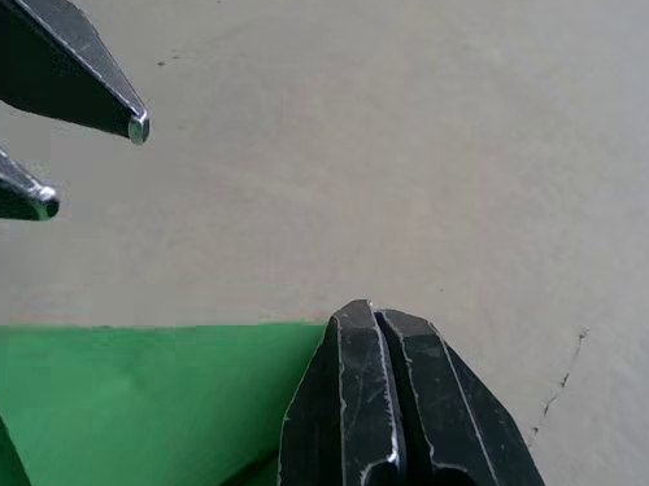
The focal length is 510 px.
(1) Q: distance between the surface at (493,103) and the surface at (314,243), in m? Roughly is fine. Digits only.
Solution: 0.07
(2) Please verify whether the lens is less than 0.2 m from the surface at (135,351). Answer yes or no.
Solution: Yes.
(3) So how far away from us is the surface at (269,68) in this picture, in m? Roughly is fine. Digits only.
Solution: 0.17
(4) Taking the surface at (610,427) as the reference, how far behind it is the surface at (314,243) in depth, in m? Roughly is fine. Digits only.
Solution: 0.03
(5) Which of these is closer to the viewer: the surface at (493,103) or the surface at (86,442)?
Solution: surface at (86,442)
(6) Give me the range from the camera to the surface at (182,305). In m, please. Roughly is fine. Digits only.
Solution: 0.11
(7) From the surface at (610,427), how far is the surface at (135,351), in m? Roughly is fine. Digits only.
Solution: 0.09
